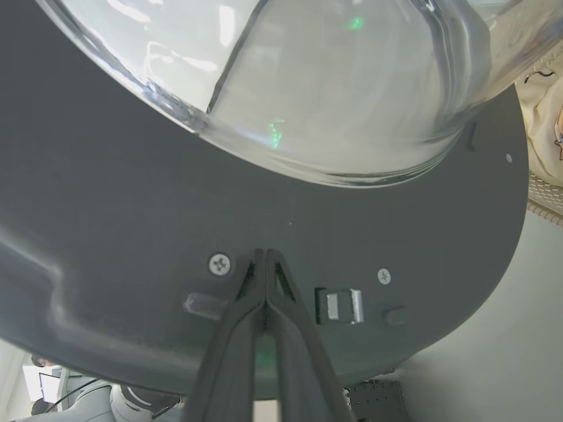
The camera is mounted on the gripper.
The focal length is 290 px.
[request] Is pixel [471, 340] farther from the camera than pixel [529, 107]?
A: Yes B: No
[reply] A
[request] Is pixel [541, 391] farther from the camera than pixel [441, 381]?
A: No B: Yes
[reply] A
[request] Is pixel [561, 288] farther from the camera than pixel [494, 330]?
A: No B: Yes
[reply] A
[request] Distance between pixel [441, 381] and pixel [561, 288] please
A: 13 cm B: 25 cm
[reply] B
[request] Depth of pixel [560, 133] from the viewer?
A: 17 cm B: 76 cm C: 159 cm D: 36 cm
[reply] D
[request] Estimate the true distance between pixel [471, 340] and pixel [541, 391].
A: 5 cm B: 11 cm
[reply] B
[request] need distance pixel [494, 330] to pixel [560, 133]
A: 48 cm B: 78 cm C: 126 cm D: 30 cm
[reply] D
